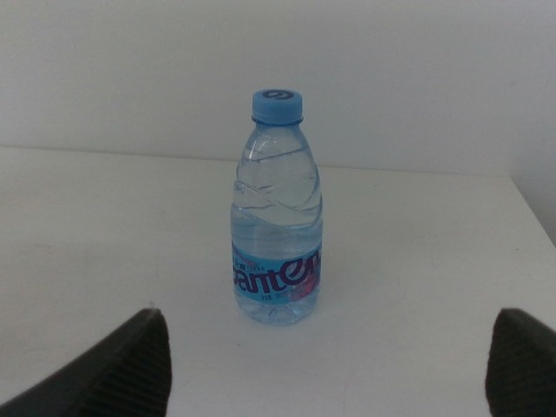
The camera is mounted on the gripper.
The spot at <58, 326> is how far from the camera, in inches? It's about 14.9 inches away.
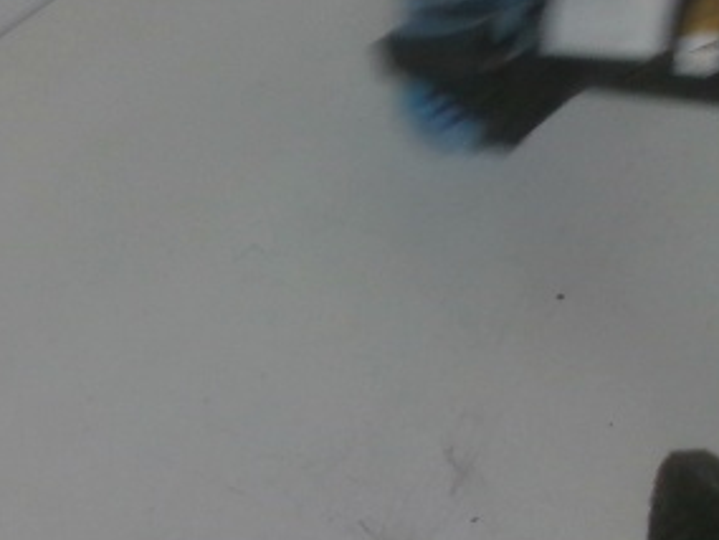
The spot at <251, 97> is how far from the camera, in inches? It's about 25.4 inches away.
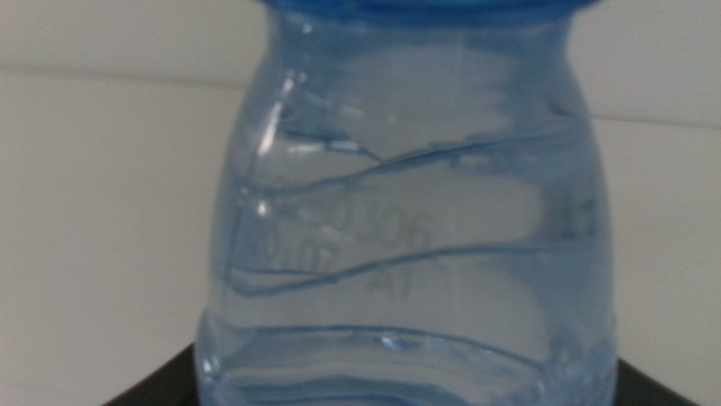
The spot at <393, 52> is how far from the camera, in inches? It's about 12.4 inches away.
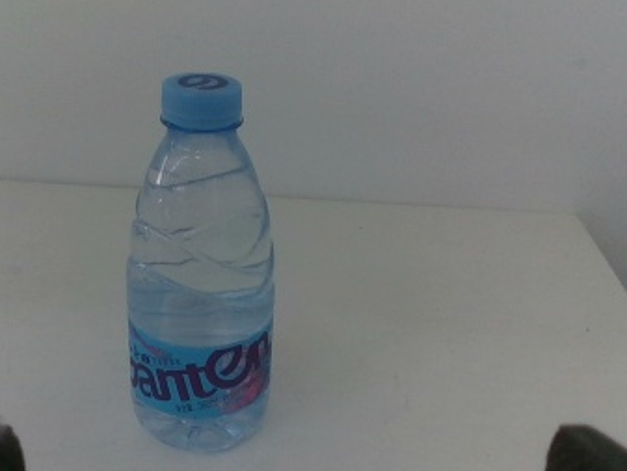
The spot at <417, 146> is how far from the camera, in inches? It's about 25.0 inches away.
